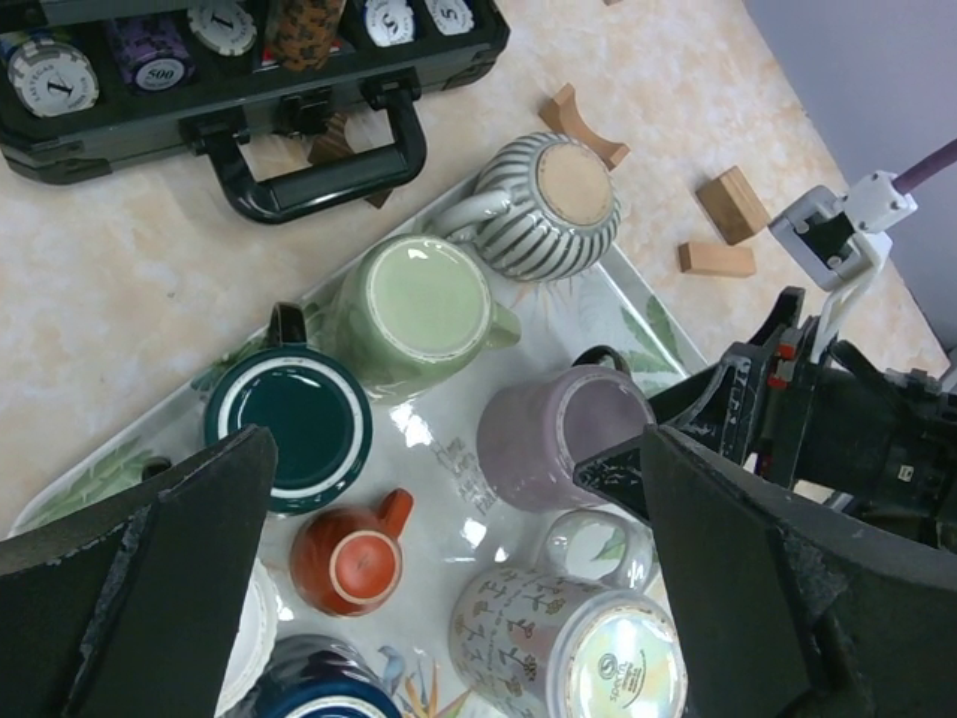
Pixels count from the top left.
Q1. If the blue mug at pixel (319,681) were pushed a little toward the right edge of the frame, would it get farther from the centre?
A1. No

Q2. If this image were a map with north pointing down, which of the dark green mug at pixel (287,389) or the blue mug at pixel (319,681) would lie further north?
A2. The blue mug

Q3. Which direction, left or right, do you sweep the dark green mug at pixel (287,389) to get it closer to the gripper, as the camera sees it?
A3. Right

